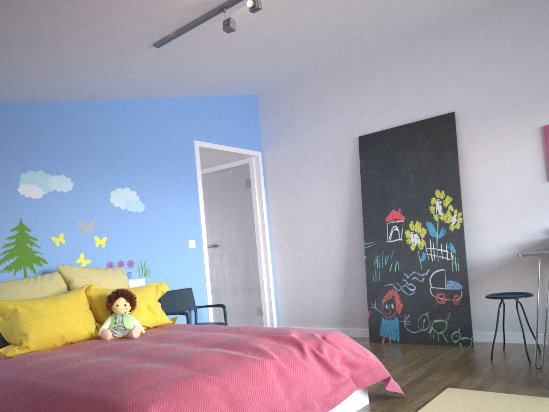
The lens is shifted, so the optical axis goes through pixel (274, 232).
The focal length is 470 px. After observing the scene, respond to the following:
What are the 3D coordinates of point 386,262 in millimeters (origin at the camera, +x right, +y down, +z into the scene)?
(1052, 281, 4467)

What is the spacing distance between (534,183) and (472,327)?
131 centimetres

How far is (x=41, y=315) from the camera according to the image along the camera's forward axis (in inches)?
110

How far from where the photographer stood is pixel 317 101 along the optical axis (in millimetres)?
5109

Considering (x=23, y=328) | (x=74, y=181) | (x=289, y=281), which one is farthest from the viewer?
(x=289, y=281)

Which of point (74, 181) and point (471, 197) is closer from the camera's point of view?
point (74, 181)

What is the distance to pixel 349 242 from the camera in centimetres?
489

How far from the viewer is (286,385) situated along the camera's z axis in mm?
2152

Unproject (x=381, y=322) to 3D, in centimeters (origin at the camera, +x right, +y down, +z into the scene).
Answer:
(101, 84, 445)

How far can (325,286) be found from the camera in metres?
5.09

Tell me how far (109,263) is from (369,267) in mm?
2371

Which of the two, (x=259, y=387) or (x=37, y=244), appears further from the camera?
(x=37, y=244)

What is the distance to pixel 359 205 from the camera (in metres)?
4.81

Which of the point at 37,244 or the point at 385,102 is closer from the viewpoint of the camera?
the point at 37,244

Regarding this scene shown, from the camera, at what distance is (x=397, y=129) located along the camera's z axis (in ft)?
14.8

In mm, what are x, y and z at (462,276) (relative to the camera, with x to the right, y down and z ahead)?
(1588, 375, 4013)

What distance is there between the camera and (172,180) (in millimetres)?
4520

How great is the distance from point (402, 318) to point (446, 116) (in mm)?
1850

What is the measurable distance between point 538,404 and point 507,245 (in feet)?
5.83

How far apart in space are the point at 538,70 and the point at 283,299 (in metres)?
3.32

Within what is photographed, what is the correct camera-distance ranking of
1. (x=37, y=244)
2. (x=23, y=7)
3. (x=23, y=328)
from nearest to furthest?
(x=23, y=7), (x=23, y=328), (x=37, y=244)

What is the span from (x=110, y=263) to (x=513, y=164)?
342cm

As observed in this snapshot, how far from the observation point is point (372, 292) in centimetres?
453
